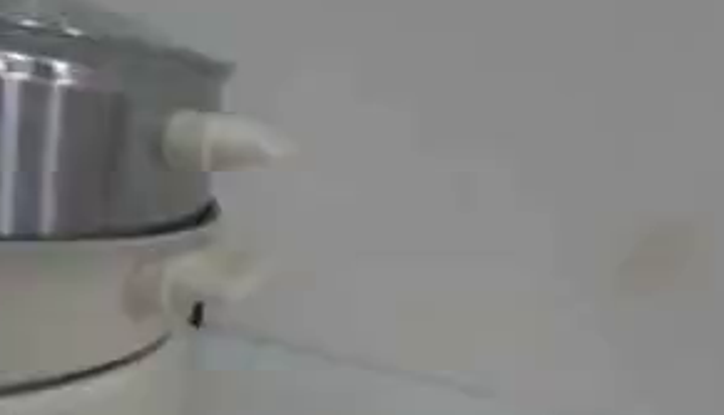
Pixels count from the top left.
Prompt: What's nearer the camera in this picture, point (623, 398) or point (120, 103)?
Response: point (120, 103)

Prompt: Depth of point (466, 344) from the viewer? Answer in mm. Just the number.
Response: 651

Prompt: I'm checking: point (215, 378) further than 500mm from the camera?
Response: Yes

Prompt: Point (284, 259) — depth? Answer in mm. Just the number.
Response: 684

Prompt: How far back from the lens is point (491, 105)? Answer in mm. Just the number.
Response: 628

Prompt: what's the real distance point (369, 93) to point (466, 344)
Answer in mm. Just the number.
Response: 214

